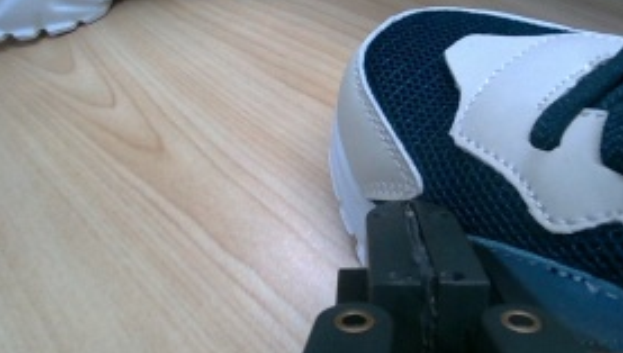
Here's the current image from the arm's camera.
[INFO] depth to the point at [284, 84]: 20.3 centimeters.
[INFO] distance from camera to the point at [289, 91]: 19.9 centimeters.
[INFO] depth at the point at [79, 282]: 15.7 centimeters.
